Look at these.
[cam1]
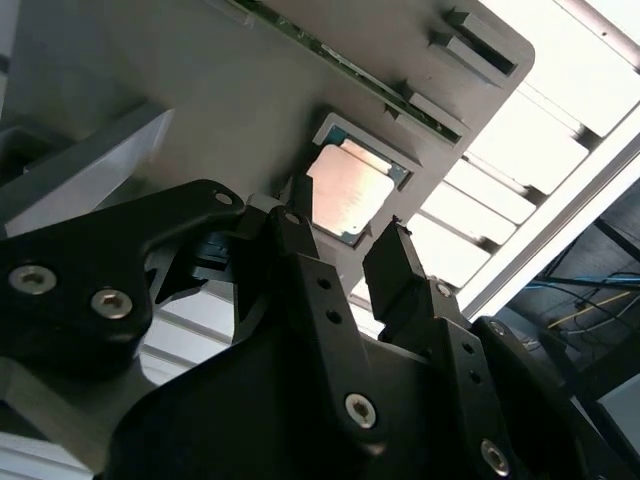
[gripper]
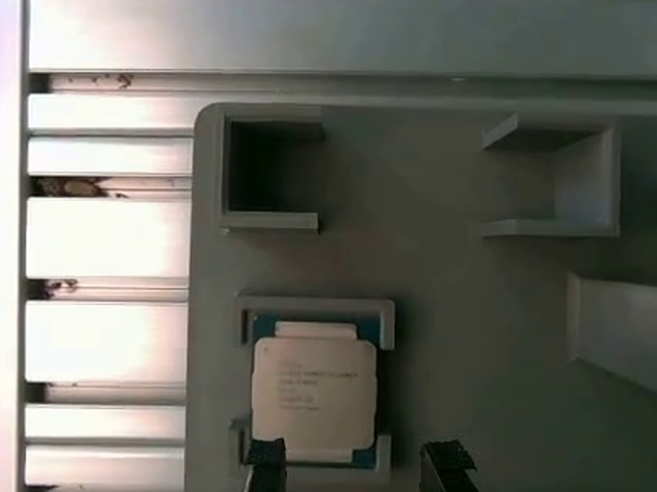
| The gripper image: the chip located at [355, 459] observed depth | 21.6 centimeters. |
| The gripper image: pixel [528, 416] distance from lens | 22.8 centimeters. |
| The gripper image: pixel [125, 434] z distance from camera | 23.3 centimeters. |
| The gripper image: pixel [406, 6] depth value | 23.1 centimeters. |
